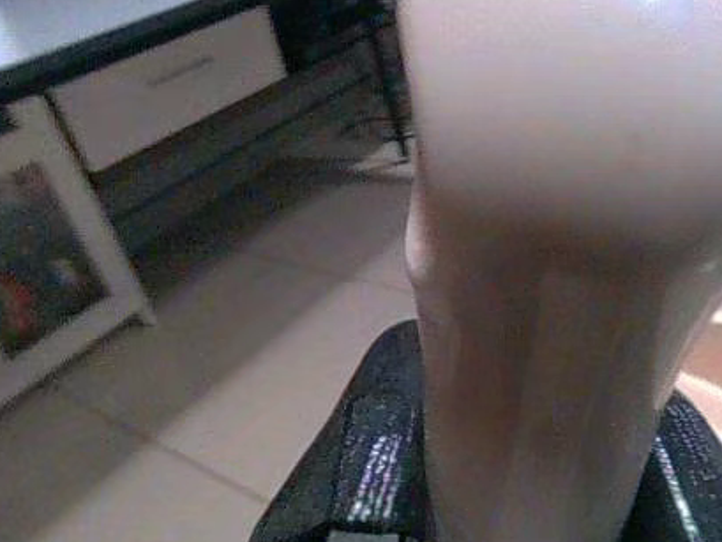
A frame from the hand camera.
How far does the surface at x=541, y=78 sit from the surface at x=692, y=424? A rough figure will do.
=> 36 mm
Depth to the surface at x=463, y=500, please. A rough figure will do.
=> 60 mm
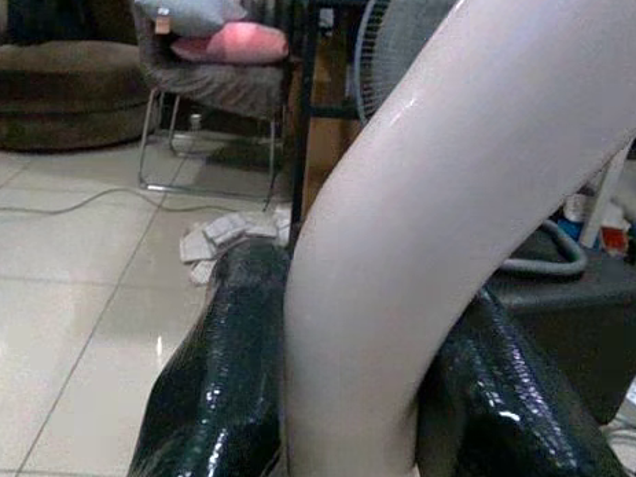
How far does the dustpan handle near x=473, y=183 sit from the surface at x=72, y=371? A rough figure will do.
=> 1078 mm
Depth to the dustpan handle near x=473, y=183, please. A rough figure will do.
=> 60 mm
